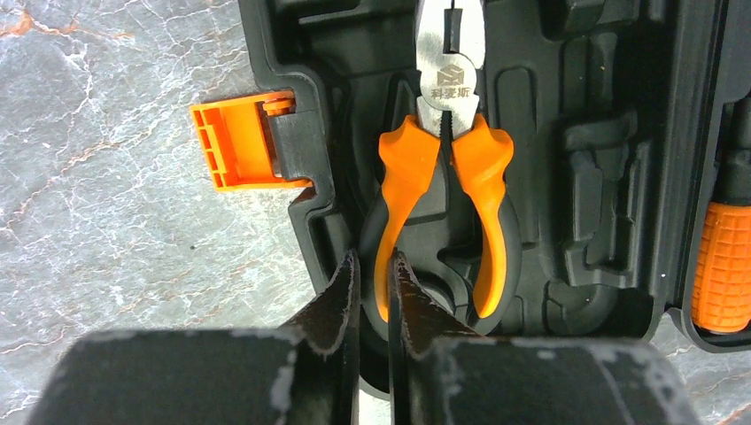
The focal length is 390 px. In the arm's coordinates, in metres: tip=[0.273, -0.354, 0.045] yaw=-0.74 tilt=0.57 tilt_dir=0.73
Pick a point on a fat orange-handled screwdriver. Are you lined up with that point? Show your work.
Fat orange-handled screwdriver: at (721, 303)
Where the gripper would land: (372, 231)
Offset right in the picture: about 0.152 m
Offset up in the picture: about -0.025 m
Picture right, in the arm's axes = (cos(yaw), sin(yaw)) = (cos(-0.74), sin(-0.74)) = (0.738, -0.674)
Picture up, in the arm's axes = (-sin(yaw), cos(yaw)) = (0.674, 0.738)
Move = offset right * picture right + offset up * picture up = 0.152 * (0.738, -0.674) + (-0.025) * (0.674, 0.738) = (0.095, -0.121) m
New position = tip + move = (0.273, -0.354) + (0.095, -0.121) = (0.368, -0.475) m
Distance to move = sqrt(0.095^2 + (-0.121)^2) = 0.154 m
Lined up (within 0.02 m)? 0.154 >= 0.02, so no
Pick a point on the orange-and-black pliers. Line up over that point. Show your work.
Orange-and-black pliers: at (449, 34)
Where the gripper would land: (372, 231)
Offset right in the picture: about 0.018 m
Offset up in the picture: about 0.077 m
Picture right, in the arm's axes = (cos(yaw), sin(yaw)) = (cos(-0.74), sin(-0.74)) = (0.738, -0.674)
Picture up, in the arm's axes = (-sin(yaw), cos(yaw)) = (0.674, 0.738)
Move = offset right * picture right + offset up * picture up = 0.018 * (0.738, -0.674) + 0.077 * (0.674, 0.738) = (0.065, 0.045) m
New position = tip + move = (0.273, -0.354) + (0.065, 0.045) = (0.338, -0.309) m
Distance to move = sqrt(0.065^2 + 0.045^2) = 0.079 m
Lined up already (within 0.02 m)? 0.079 >= 0.02, so no
